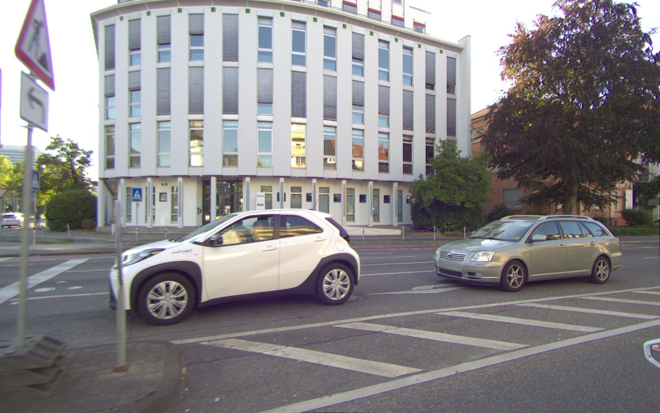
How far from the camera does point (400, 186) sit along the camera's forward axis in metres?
30.0

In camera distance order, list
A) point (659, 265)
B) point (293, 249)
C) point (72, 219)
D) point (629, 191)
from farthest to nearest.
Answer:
point (629, 191)
point (72, 219)
point (659, 265)
point (293, 249)

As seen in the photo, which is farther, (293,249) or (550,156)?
(550,156)

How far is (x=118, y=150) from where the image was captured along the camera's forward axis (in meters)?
24.9

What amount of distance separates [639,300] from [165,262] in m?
7.72

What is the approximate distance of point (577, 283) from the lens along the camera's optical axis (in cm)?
736

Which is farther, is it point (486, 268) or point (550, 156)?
point (550, 156)

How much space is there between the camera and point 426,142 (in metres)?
29.7

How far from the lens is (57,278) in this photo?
25.2ft

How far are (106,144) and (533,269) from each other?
29.7 m

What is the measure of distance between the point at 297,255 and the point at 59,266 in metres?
8.08

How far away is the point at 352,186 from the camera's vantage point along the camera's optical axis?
27858 mm

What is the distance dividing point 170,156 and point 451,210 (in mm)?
20895

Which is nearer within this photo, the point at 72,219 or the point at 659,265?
the point at 659,265

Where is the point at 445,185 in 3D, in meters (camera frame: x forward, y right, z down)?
(23.27, 7.77, -1.56)

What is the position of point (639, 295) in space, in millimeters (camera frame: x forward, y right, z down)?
(6256, 5666, 1531)

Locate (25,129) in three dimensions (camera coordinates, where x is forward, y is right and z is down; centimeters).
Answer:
(246, -223, -55)

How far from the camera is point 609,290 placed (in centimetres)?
652

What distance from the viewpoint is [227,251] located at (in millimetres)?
4734

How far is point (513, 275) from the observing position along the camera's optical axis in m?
6.70

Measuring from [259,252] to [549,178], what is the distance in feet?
113

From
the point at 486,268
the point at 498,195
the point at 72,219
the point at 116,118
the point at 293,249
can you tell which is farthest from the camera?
the point at 498,195

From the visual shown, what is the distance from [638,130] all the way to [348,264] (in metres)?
26.5
